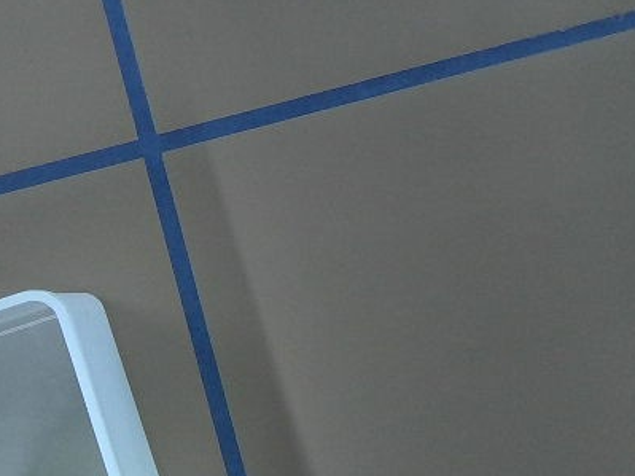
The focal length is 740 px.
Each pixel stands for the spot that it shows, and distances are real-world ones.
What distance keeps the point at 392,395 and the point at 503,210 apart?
118 mm

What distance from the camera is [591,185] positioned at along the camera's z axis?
16.39 inches

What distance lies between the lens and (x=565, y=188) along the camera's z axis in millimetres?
415

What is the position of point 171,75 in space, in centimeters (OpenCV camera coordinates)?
(-7.9, -8.8, 39.6)

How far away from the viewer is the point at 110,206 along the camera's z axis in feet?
1.29

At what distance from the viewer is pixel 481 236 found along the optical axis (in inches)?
16.21

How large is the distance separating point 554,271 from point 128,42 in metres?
0.26

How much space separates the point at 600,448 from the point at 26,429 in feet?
1.03

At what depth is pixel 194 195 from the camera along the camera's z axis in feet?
1.31

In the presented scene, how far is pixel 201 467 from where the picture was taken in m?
0.40

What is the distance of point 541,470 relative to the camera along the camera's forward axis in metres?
0.42

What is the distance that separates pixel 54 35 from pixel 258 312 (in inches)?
7.31

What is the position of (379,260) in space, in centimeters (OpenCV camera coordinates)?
(3.4, 1.2, 40.7)

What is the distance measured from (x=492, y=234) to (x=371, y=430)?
0.13 metres

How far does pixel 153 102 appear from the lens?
395 millimetres

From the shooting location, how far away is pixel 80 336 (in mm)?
312

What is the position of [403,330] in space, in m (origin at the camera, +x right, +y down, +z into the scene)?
(0.047, 0.050, 0.409)

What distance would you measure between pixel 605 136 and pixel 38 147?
309mm
